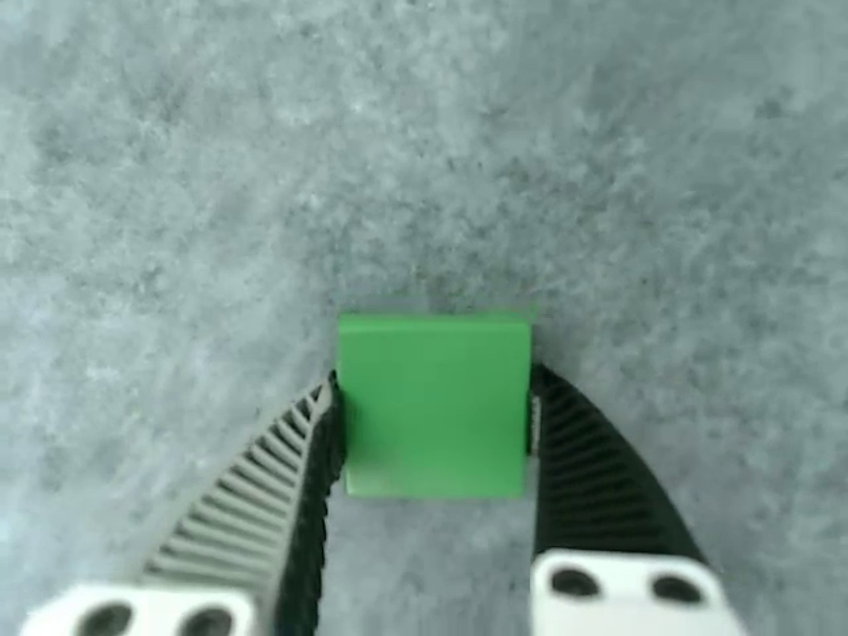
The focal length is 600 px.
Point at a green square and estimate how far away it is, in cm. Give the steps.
Location: (433, 384)
Endpoints: (345, 406), (526, 406)
Apparent span = 526 - 345 = 181 px
Physical span ≈ 3.5 cm
Distance from the camera = focal length · physical span / apparent span = 600 · 3.5 / 181 = 11.6 cm
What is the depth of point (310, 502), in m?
0.094
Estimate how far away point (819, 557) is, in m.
0.143
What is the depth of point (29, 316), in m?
0.129
